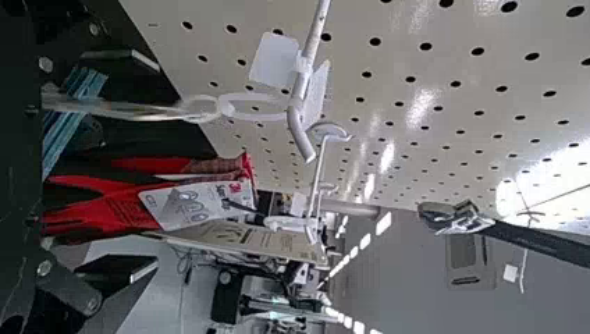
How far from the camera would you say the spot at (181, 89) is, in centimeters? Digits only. 25
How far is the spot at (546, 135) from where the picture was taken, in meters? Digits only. 0.23
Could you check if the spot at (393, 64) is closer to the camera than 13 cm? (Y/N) N
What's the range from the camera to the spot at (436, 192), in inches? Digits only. 15
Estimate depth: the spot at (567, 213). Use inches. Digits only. 15
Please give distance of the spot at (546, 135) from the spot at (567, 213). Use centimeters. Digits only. 23
